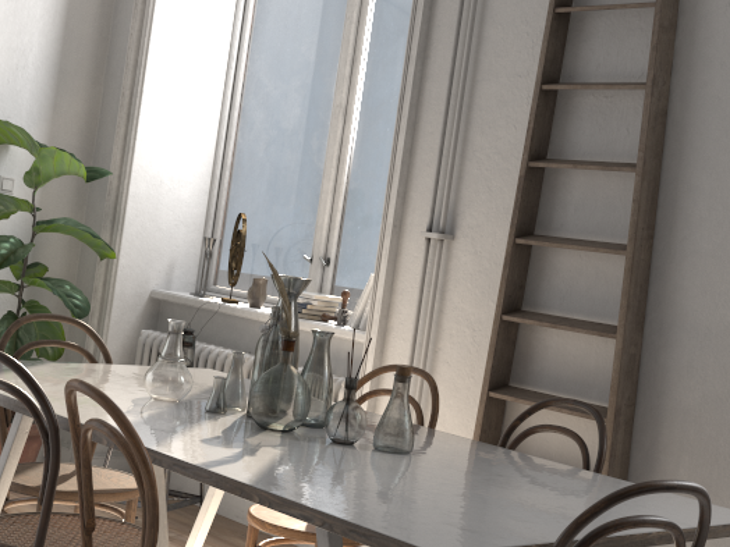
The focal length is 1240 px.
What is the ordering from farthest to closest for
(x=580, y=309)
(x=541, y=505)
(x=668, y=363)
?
(x=580, y=309), (x=668, y=363), (x=541, y=505)

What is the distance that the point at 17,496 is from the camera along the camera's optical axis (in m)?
5.51

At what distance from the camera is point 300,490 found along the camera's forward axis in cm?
241

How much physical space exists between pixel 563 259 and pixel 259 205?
2.37 metres

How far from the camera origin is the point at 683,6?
3.76 metres

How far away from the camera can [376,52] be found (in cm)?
554

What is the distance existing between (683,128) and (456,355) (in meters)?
1.15

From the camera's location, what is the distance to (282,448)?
113 inches

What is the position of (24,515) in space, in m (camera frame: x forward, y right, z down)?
(3.33, -0.89, 0.64)

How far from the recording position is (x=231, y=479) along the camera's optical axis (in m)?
2.45

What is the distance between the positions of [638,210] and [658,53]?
1.59 ft

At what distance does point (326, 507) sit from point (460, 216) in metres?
2.22

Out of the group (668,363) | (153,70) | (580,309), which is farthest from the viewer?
(153,70)

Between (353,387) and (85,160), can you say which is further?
(85,160)

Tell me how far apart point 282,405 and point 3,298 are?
3.31 metres

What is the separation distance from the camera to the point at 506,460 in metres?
3.16

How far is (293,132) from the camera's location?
5.93 metres

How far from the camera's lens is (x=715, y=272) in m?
3.59

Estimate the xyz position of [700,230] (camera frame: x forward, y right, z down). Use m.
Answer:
(3.64, 1.00, -0.13)

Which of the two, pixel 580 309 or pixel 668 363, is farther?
pixel 580 309

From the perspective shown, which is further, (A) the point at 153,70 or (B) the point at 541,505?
(A) the point at 153,70

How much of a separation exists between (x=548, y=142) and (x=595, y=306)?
23.2 inches

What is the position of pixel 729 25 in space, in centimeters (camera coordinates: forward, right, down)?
(363, 109, -74)
